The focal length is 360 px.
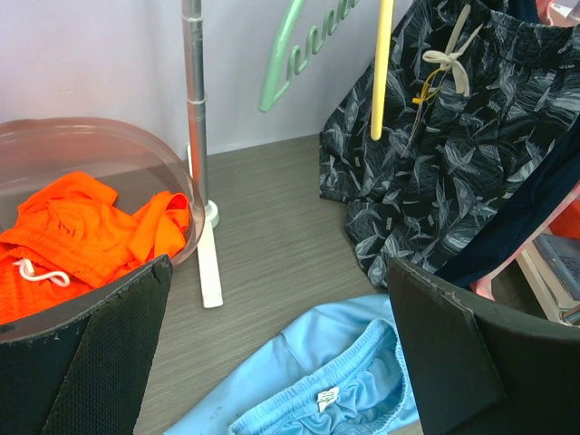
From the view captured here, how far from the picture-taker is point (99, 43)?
53.7 cm

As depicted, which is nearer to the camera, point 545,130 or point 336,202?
point 545,130

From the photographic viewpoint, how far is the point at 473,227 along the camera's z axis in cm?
45.7

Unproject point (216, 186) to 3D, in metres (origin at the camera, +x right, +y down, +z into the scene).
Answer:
(-0.150, -0.067, 0.716)

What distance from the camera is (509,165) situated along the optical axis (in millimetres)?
412

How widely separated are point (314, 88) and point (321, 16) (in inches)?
5.96

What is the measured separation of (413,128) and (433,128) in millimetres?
56

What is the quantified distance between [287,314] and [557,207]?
41.0cm

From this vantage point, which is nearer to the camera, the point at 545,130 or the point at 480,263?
the point at 545,130

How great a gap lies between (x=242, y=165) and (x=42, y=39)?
39.0 centimetres

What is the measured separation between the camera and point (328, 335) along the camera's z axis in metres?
0.515

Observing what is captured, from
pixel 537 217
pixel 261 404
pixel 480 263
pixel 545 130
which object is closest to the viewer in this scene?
pixel 545 130

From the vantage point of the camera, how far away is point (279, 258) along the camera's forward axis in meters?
0.629

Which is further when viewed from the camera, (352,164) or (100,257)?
(352,164)

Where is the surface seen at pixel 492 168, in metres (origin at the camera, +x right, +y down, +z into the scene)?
(0.247, -0.063, 0.432)

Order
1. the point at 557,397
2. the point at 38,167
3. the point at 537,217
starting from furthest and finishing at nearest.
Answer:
the point at 38,167
the point at 537,217
the point at 557,397

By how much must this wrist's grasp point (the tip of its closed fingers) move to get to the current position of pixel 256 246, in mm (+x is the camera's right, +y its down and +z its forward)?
(-59, 31, 488)

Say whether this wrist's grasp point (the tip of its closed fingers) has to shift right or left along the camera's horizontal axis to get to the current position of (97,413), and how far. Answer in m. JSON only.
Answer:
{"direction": "left", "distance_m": 0.046}

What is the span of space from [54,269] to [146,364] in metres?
0.488

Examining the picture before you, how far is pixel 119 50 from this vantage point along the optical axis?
55.6cm

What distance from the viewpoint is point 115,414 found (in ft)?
0.322

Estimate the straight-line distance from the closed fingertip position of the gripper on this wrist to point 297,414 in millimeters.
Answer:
374

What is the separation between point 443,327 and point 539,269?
24.27 inches

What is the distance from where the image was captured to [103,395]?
92mm

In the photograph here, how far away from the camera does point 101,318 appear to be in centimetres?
9.1

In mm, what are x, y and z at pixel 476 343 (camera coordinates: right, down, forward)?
(43, 29, 83)

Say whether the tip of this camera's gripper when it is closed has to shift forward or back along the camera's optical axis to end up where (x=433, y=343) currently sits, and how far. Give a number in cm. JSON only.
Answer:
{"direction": "back", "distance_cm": 4.4}
